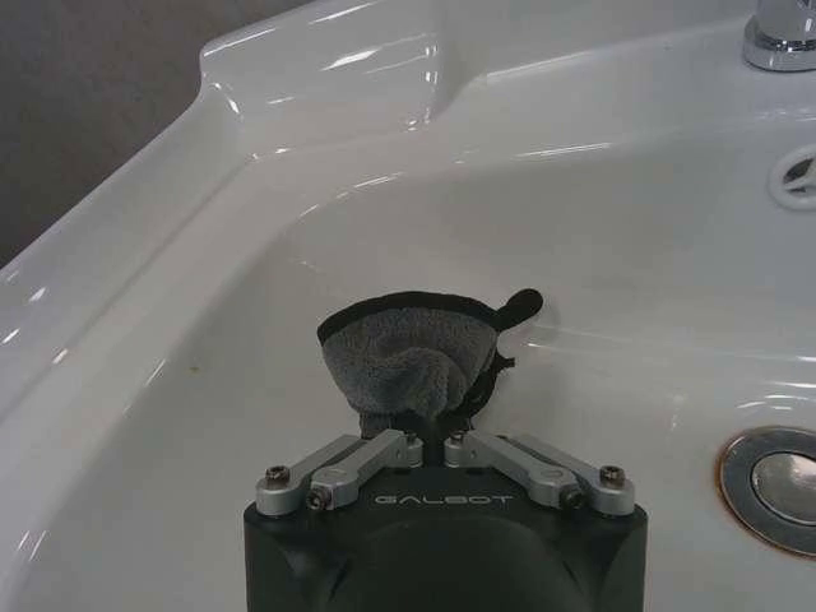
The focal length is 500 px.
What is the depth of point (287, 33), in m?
0.363
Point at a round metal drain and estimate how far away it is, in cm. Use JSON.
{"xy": [769, 464], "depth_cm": 23.5}
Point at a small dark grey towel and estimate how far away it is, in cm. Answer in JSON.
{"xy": [412, 351], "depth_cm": 20.5}
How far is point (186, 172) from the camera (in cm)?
37.7
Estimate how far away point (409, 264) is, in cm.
29.7
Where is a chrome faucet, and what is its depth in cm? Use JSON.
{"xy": [780, 35], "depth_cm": 21.4}
